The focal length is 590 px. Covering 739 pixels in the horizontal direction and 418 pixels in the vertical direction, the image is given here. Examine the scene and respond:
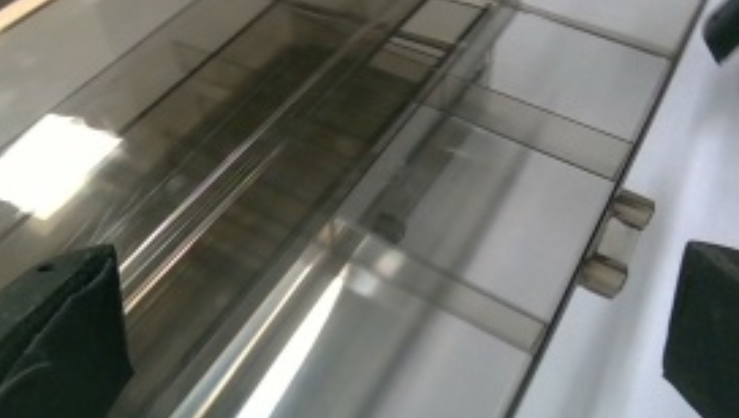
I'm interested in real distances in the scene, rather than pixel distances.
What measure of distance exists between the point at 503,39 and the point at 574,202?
128 mm

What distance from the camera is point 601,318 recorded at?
23.9 centimetres

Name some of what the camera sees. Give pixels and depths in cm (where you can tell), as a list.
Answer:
- open drawer (411, 310): 24.2 cm
- knobs (615, 240)

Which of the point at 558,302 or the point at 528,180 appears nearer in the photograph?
the point at 558,302

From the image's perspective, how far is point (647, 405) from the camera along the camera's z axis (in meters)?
0.216

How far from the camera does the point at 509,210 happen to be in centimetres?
27.5

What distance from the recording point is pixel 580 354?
229mm

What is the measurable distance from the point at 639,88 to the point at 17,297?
328 millimetres

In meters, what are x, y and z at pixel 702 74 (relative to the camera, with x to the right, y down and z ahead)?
(0.181, -0.073, 0.335)

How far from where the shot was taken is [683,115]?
1.032ft

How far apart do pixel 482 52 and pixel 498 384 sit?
15.0 cm

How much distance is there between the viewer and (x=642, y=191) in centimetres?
28.2

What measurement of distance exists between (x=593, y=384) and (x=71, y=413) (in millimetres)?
194

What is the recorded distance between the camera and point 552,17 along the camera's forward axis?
1.222 ft

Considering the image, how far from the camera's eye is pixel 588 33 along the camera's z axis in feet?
1.184

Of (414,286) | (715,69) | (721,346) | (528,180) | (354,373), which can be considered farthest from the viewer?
(715,69)

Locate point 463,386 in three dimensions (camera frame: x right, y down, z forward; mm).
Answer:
(35, 67, 221)

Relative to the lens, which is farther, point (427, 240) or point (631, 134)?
point (631, 134)
